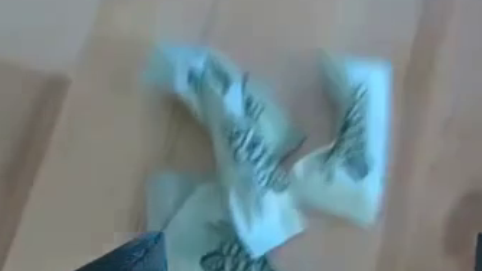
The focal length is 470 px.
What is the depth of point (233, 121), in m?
0.15
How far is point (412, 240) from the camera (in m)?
0.17
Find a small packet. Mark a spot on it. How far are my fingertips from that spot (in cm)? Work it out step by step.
Where the fingertips would meet: at (327, 250), depth ≈ 10.9 cm
Small packet: at (338, 175), depth ≈ 16.8 cm
Forward = object depth - fingertip depth = 16.8 - 10.9 = 5.9 cm
Right of the fingertips ≈ 1.0 cm
Down from the fingertips ≈ -1.7 cm
Distance = sqrt(forward^2 + right^2 + down^2) = sqrt(5.9^2 + 1.0^2 + (-1.7)^2) = 6.2 cm
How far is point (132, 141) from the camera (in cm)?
17.1
